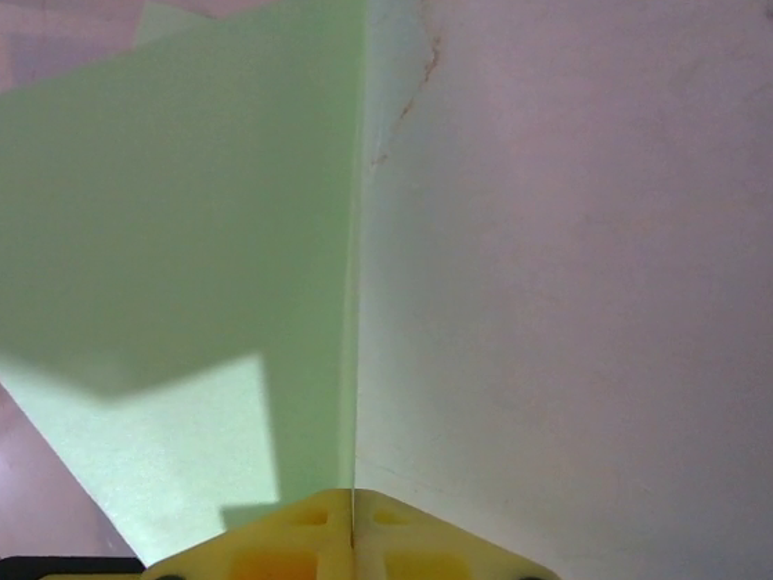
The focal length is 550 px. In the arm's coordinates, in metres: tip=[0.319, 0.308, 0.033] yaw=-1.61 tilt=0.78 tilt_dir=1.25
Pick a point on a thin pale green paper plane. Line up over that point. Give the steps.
Thin pale green paper plane: at (181, 240)
Going straight down, the gripper lands at: (421, 473)
Gap right in the image ≈ -0.056 m
Gap up in the image ≈ 0.043 m
Image right, in the arm's axes = (cos(yaw), sin(yaw)) = (cos(-1.61), sin(-1.61)) = (-0.039, -0.999)
Image up, in the arm's axes = (-sin(yaw), cos(yaw)) = (0.999, -0.039)
Move = gap right · image right + gap up · image up = -0.056 · (-0.039, -0.999) + 0.043 · (0.999, -0.039) = (0.045, 0.054) m
Goal = tip + move = (0.319, 0.308) + (0.045, 0.054) = (0.364, 0.362) m
Distance to move = √(0.045² + 0.054²) = 0.070 m
Lined up already (within 0.02 m)? 0.070 ≥ 0.02, so no
